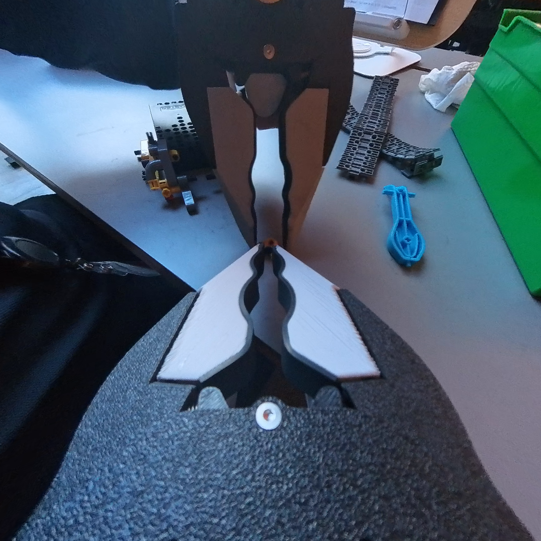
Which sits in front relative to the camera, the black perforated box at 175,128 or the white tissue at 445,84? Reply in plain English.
In the depth comparison of the black perforated box at 175,128 and the white tissue at 445,84, the closer one is the black perforated box.
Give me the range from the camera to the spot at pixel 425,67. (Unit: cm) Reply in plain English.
Looking through the camera, the spot at pixel 425,67 is about 43.4cm away.
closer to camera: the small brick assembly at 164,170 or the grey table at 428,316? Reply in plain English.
Between the small brick assembly at 164,170 and the grey table at 428,316, the one more in the foreground is the grey table.
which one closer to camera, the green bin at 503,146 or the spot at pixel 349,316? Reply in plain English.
Between the green bin at 503,146 and the spot at pixel 349,316, the lens is nearest to the spot at pixel 349,316.
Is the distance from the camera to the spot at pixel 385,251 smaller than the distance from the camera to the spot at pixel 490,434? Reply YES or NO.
NO
